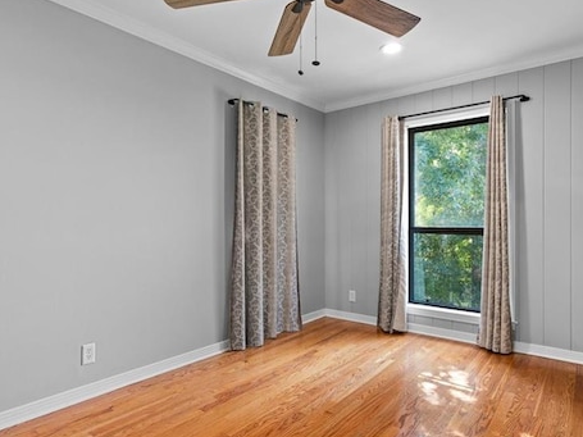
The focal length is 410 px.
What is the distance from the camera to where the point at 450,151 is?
4163 millimetres

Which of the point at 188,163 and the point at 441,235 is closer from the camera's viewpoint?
the point at 188,163

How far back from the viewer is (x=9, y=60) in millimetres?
2270

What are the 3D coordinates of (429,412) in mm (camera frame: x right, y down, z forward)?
(826, 1162, 2476)

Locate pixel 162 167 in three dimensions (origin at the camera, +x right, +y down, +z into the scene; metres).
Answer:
(-0.98, -0.38, 3.08)

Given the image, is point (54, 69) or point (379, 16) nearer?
point (379, 16)

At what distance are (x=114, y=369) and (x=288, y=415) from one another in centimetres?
124

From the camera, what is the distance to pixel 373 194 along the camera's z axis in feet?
14.9

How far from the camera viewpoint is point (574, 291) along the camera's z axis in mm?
3391

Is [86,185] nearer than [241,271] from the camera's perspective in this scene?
Yes

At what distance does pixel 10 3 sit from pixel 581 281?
4.38 metres

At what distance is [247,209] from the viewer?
12.0 ft

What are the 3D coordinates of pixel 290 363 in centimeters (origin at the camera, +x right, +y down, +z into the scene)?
(-1, 116, 327)

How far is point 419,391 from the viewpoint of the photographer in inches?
109

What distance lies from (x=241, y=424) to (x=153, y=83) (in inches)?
94.4

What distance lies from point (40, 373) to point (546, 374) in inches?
136

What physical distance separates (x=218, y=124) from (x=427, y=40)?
1.78 m

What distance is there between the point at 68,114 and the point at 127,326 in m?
1.45

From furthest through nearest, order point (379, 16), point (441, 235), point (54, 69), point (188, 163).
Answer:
point (441, 235) > point (188, 163) > point (54, 69) > point (379, 16)

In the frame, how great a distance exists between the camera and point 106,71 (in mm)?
2728

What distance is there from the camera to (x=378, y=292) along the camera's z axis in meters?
4.45

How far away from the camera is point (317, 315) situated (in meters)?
4.77

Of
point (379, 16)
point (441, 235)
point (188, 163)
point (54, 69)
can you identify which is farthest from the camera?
point (441, 235)
